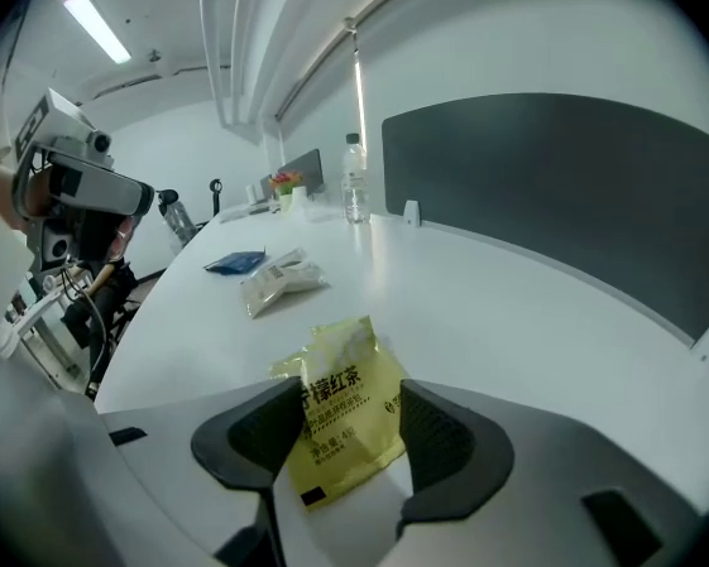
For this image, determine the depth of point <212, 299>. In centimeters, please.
It's about 21.9 centimeters away.

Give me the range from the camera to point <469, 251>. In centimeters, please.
The camera is 28.3 centimeters from point <469, 251>.

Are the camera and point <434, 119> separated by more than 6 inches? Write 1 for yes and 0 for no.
1

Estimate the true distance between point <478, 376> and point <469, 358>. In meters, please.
Estimated: 0.017 meters.

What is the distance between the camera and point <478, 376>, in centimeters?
11.0 centimeters, roughly.

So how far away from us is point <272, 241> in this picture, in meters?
Roughly 0.414 meters from the viewpoint.

